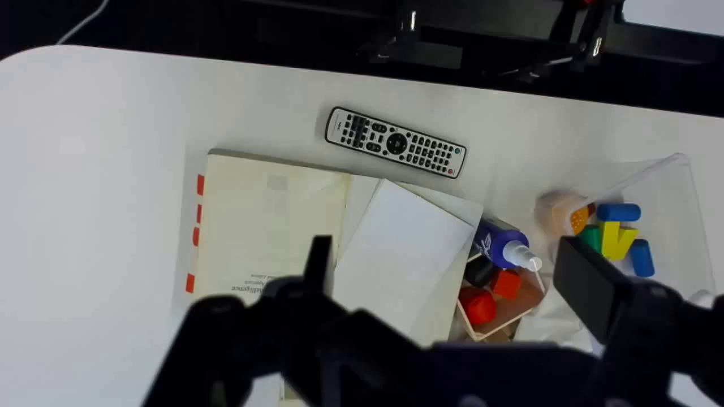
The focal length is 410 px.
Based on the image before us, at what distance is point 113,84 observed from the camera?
0.52 metres

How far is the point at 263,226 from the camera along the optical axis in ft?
1.80

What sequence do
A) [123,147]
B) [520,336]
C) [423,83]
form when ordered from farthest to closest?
[520,336]
[423,83]
[123,147]

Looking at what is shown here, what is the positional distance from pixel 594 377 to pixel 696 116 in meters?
0.82

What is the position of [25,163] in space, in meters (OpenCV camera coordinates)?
(-0.424, -0.052, 0.519)

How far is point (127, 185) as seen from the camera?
0.55 m

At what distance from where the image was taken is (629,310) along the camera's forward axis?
100mm

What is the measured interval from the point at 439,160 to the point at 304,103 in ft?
0.68

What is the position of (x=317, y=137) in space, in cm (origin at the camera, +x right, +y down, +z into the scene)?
(-6.6, -9.5, 58.1)

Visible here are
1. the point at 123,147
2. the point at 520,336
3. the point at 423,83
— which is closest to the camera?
the point at 123,147

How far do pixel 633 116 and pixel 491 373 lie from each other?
736 millimetres

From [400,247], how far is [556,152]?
11.96 inches

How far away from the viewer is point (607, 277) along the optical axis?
127 millimetres

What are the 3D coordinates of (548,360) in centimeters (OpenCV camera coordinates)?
(4.1, 3.4, 9.2)

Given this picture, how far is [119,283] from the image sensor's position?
569 mm

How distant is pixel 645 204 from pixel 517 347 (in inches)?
29.50

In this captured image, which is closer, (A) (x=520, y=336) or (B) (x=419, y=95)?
(B) (x=419, y=95)

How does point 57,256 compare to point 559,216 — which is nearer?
point 57,256

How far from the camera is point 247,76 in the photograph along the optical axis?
0.55 metres

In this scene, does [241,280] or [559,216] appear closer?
[241,280]

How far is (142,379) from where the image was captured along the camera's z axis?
0.60 meters

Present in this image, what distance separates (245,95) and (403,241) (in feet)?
0.95

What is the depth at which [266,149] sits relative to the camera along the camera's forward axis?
22.51 inches
